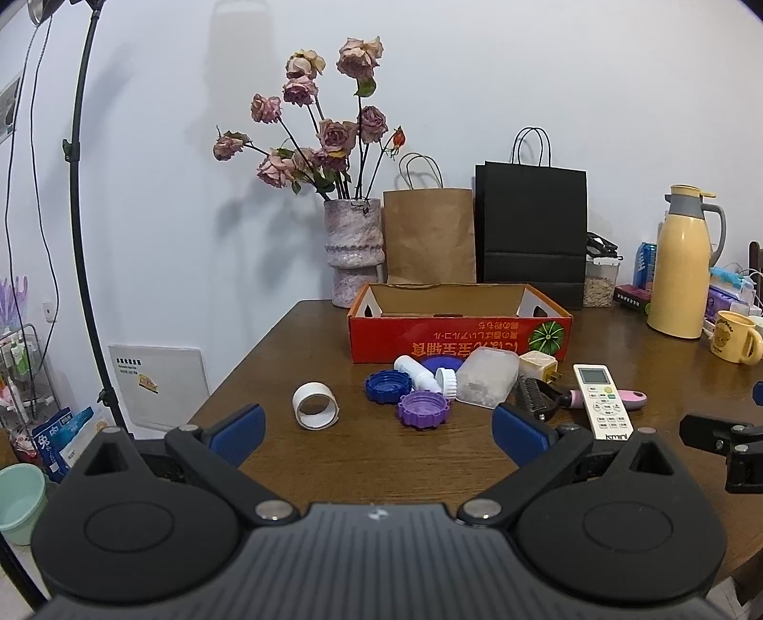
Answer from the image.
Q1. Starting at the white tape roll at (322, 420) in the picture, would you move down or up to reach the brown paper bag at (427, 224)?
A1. Up.

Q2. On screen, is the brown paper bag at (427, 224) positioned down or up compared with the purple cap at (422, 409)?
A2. Up.

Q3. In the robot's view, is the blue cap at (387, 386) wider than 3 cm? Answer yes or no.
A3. Yes.

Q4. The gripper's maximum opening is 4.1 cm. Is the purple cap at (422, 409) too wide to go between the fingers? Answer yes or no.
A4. Yes.

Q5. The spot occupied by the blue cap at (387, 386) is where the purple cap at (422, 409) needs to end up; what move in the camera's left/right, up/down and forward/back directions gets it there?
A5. Left: 3.4 cm, up: 1.4 cm, forward: 5.6 cm.

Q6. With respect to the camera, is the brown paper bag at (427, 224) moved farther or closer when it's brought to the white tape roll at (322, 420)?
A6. Closer.

